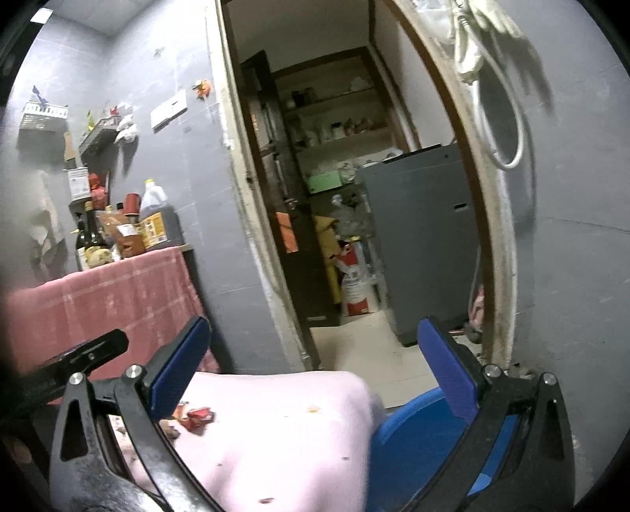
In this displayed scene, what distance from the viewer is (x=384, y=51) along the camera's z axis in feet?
4.247

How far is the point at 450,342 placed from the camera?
0.269 feet

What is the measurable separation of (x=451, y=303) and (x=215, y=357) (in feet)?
3.363

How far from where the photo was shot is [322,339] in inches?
55.01

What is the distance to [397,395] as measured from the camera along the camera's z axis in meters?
0.770

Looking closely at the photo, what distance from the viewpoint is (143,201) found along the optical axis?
0.657 m

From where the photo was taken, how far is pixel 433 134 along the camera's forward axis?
3.898 ft

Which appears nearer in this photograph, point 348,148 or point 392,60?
point 392,60

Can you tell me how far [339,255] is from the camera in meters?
1.595

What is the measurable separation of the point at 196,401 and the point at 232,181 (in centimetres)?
57.8

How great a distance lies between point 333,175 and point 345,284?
2.603ft

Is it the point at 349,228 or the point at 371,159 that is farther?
the point at 371,159

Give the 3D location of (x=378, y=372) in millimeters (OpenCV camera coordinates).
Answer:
(299, 541, 945)

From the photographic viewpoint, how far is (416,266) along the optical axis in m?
0.958

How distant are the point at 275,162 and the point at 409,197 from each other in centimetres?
89.4

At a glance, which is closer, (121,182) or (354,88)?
(121,182)

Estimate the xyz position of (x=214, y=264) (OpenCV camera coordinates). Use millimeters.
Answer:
(-301, 45, 715)
